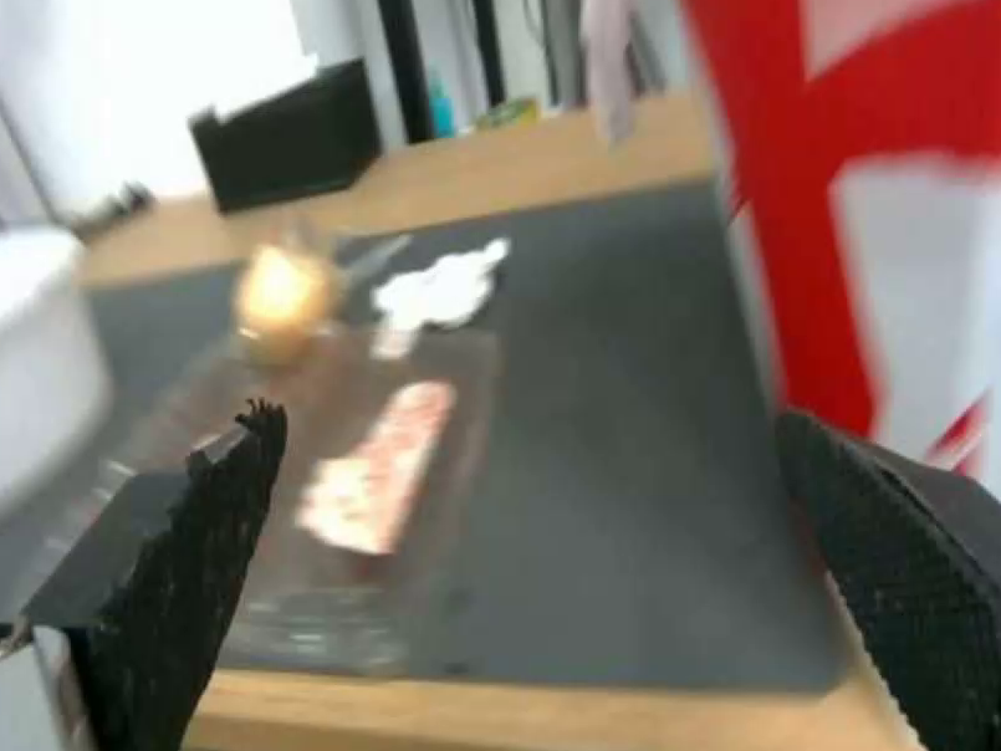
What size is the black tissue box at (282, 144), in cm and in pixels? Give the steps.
Real size ≈ 23.1 cm
Edge pixels: (207, 170), (373, 115)
Size in pixels = √((373 − 207)² + (170 − 115)²) = 175 px
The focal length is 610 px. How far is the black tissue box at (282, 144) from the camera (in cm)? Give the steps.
Depth = focal length × real size ÷ size in pixels = 610 × 23.1 ÷ 175 = 80.5 cm
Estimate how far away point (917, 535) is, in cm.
8.6
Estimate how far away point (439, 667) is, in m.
0.25
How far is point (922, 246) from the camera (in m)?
0.15
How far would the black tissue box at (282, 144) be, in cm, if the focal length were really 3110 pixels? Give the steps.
Depth = focal length × real size ÷ size in pixels = 3110 × 23.1 ÷ 175 = 410.5 cm
